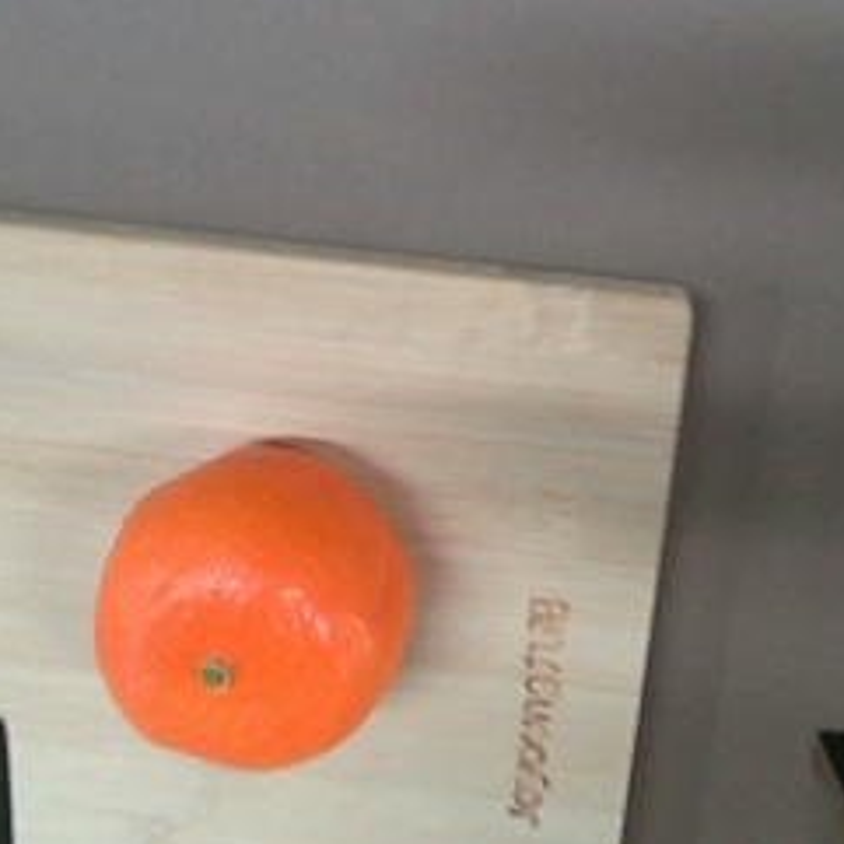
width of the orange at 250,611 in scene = 7.5 centimeters
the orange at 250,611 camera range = 30.4 centimeters
